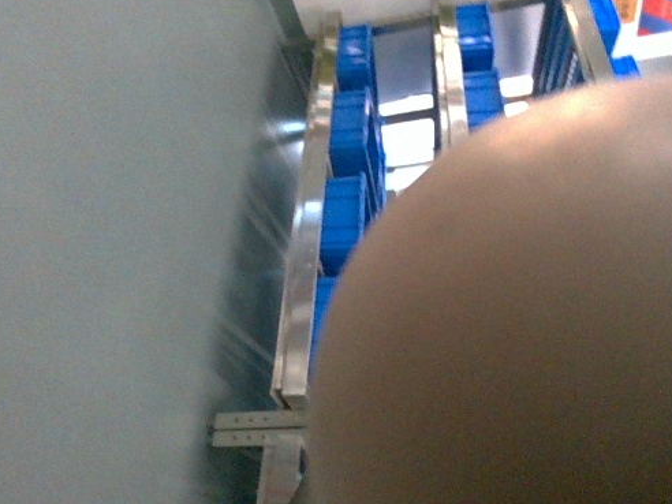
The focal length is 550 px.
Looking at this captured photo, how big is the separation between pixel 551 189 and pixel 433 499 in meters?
0.04

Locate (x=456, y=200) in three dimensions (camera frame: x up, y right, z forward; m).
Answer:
(0.007, 0.016, 0.071)

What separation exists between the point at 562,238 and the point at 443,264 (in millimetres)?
14

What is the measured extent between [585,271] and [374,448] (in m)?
0.03

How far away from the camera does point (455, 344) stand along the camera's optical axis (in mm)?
63

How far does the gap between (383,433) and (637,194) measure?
0.04 metres

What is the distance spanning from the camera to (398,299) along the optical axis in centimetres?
7.0

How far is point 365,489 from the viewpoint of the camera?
6.7 cm

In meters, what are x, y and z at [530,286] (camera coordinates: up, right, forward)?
(-0.004, 0.022, 0.061)

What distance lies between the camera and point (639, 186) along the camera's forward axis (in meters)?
0.06

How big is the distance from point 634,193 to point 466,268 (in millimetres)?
21

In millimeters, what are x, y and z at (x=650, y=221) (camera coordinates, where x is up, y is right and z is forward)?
(3, 35, 59)

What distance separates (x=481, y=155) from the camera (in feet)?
0.24

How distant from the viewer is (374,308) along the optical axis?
7.2cm

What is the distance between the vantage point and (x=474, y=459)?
59mm

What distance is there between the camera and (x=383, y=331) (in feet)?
0.23

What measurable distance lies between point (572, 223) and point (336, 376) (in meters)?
0.04

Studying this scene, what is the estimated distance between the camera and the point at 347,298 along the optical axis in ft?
0.26
